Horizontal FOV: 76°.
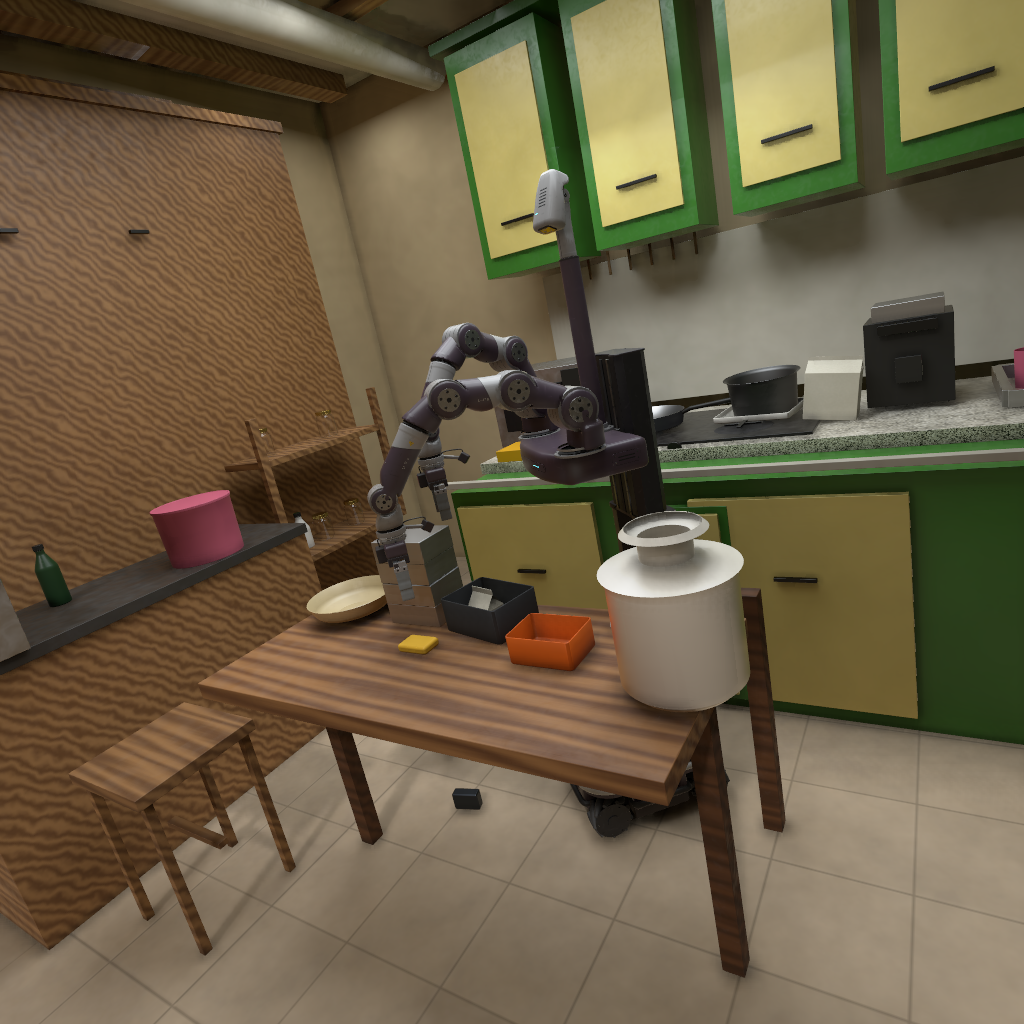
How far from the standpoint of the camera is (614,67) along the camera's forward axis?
2695 millimetres

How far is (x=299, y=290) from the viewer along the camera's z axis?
347.4cm

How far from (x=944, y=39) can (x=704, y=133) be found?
35.44 inches

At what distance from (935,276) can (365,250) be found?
10.356 ft

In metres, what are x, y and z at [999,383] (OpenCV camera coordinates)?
(1.623, -0.428, 2.186)

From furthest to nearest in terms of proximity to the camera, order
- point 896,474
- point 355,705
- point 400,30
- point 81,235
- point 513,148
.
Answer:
point 400,30 > point 513,148 > point 81,235 > point 896,474 > point 355,705

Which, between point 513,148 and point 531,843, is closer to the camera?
point 531,843

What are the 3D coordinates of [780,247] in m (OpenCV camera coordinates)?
(1.195, -1.177, 2.922)

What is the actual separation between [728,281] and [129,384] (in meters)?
2.687

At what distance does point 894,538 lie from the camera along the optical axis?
75.42 inches

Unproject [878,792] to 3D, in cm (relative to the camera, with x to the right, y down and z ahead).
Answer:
(105.2, 80.5, 188.5)

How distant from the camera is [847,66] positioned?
2.322m

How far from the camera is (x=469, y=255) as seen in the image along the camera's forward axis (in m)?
3.836

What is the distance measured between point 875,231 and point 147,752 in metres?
3.260

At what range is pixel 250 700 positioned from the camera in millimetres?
1579

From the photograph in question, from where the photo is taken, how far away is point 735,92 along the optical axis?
250.8 centimetres

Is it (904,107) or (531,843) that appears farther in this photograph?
(904,107)

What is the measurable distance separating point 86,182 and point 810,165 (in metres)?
2.817

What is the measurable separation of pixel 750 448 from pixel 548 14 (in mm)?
2159

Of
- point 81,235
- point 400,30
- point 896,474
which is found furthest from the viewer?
point 400,30

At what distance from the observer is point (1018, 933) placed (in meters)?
1.434

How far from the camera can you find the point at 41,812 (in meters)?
1.936

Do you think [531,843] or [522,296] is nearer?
[531,843]
